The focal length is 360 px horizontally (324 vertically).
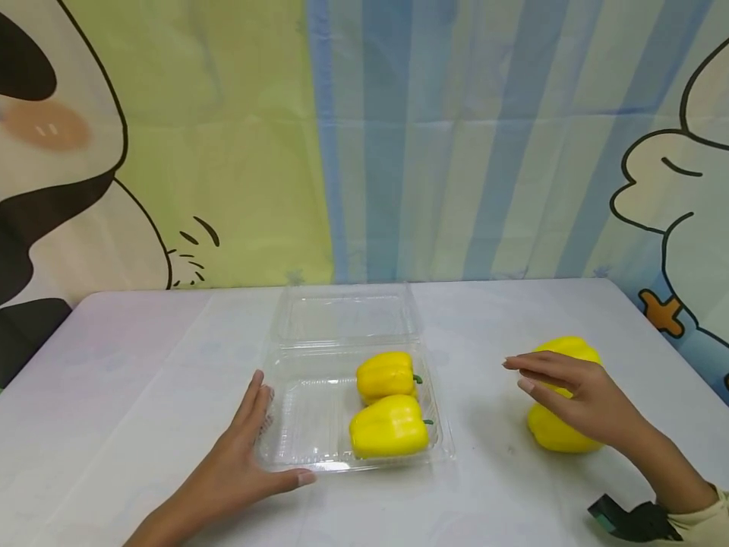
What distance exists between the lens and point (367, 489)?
392mm

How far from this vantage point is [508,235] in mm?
621

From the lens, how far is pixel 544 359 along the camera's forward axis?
14.80 inches

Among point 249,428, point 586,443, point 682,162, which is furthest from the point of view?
point 682,162

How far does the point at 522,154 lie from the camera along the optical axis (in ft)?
1.724

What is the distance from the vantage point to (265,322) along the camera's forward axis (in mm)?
589

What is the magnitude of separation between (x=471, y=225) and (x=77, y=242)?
0.662m

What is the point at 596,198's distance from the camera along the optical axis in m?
0.588

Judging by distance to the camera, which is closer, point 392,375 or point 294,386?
point 392,375

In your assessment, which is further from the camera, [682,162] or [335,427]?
[682,162]

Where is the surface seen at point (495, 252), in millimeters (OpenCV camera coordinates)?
(242, -43, 645)

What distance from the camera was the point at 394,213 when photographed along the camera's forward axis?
0.564 m

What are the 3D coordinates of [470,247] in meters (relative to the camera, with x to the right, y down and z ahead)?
(0.193, -0.052, 0.633)

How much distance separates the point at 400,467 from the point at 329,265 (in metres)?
0.376

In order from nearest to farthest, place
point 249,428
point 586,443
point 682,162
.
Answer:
point 249,428 < point 586,443 < point 682,162

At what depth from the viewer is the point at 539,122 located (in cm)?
49.9

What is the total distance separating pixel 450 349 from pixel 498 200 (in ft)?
0.913

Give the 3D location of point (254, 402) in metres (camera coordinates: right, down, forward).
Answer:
(-0.124, 0.163, 0.411)

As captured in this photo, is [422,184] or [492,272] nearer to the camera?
[422,184]

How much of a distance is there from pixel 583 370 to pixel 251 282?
54.5cm

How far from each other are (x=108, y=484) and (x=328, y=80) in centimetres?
58.1

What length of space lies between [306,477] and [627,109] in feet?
2.225

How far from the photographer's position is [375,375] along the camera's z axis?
0.438 metres
